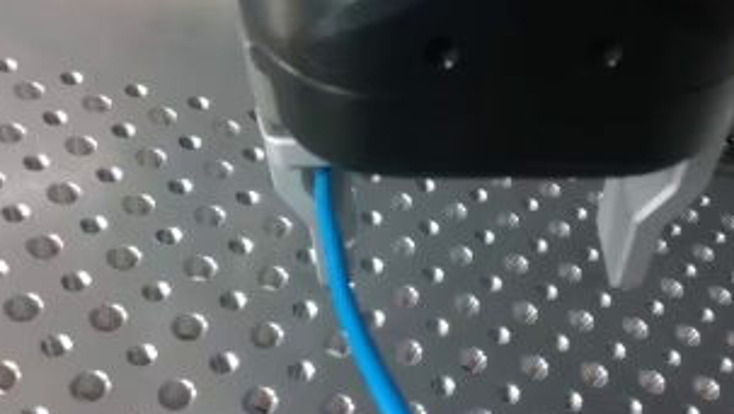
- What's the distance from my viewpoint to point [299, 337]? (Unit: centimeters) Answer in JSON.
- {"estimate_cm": 20.4}
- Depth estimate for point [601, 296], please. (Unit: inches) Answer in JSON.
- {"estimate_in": 9.6}
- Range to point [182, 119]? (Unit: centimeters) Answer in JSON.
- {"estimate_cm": 25.1}
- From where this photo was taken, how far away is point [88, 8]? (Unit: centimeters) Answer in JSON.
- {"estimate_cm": 27.8}
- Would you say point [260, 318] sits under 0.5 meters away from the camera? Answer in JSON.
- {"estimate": true}
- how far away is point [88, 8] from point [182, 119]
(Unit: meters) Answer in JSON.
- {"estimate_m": 0.063}
